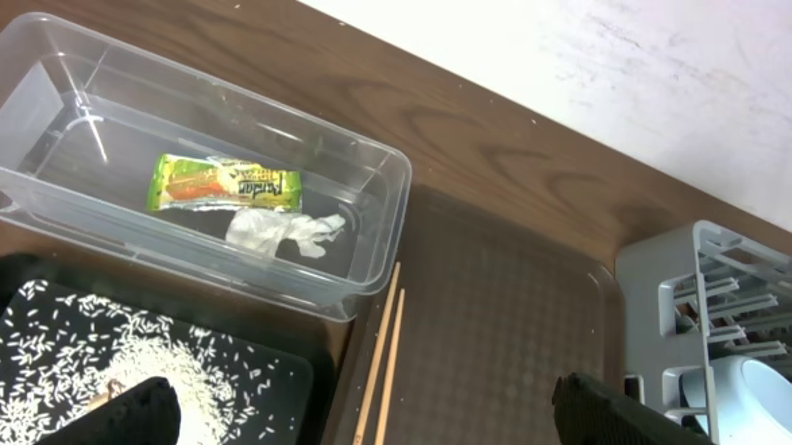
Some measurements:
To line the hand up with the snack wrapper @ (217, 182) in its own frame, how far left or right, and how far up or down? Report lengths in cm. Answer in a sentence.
The alignment correction needed for the snack wrapper @ (217, 182) in the gripper frame is 13.6 centimeters left and 5.7 centimeters down.
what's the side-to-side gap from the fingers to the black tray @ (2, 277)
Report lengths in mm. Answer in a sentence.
Laterally, the black tray @ (2, 277) lies away from the gripper tips by 284 millimeters left.
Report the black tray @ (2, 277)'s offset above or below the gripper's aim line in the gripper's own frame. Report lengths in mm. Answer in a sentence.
The TCP, moving up or down in the end effector's frame to center on the black tray @ (2, 277), needs to go 102 millimeters down.
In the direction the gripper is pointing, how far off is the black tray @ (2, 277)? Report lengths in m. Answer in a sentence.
The remaining forward travel before the fingers are even with the black tray @ (2, 277) is 0.223 meters.
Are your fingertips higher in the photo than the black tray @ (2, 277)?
No.
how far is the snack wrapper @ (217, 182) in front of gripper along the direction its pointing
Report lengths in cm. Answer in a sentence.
The remaining forward travel before the fingers are even with the snack wrapper @ (217, 182) is 32.1 centimeters.
